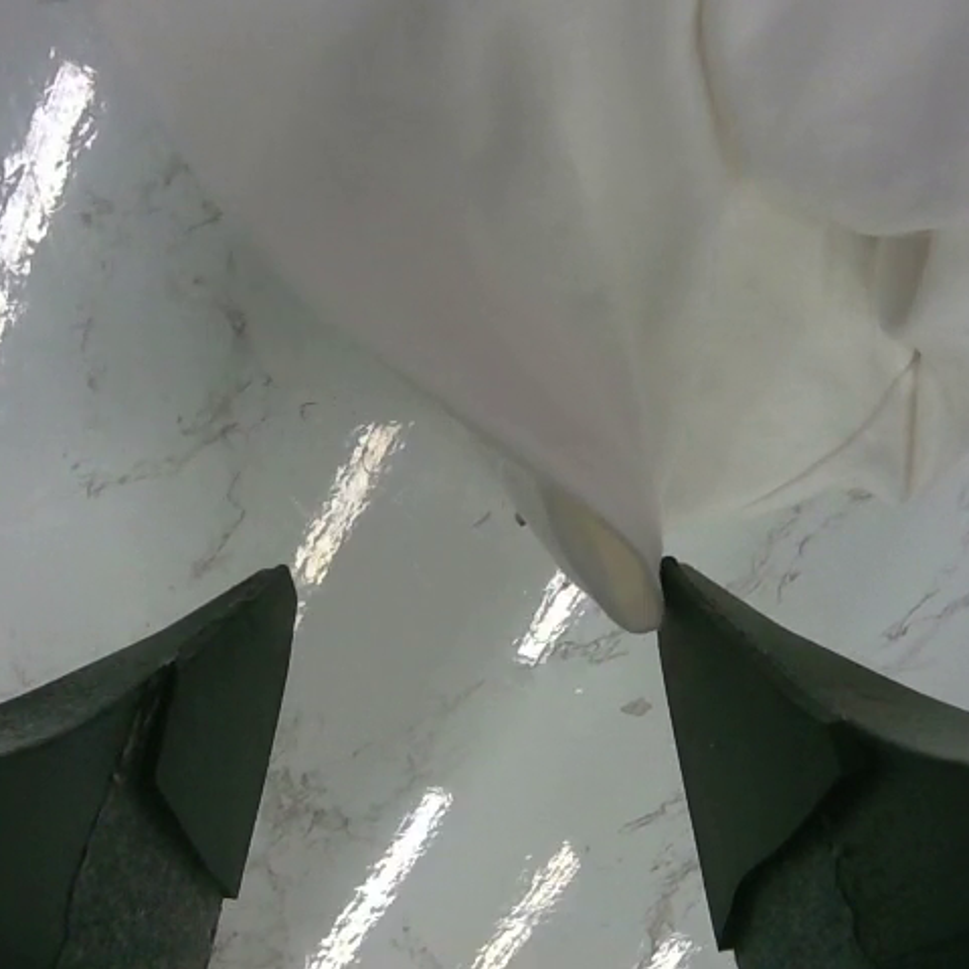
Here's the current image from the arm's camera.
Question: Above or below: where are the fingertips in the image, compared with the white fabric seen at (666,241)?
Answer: In the image, the fingertips are below the white fabric seen at (666,241).

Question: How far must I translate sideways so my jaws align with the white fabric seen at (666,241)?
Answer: 4.7 cm right, approximately.

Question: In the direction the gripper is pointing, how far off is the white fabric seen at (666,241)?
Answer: About 8.6 cm, forward only.

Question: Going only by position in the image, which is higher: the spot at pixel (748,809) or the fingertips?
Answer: The fingertips are higher in the image.

